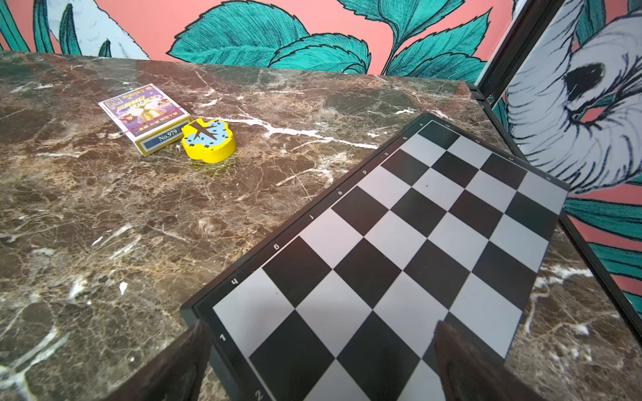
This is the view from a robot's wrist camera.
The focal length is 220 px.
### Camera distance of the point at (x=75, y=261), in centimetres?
About 16.6 centimetres from the camera.

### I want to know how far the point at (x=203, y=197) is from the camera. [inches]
Maybe 8.0 inches.

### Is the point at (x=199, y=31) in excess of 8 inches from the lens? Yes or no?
Yes

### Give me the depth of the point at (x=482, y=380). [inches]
Approximately 2.6 inches.

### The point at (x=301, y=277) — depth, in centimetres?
About 13.9 centimetres.

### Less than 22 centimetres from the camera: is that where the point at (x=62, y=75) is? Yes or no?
No

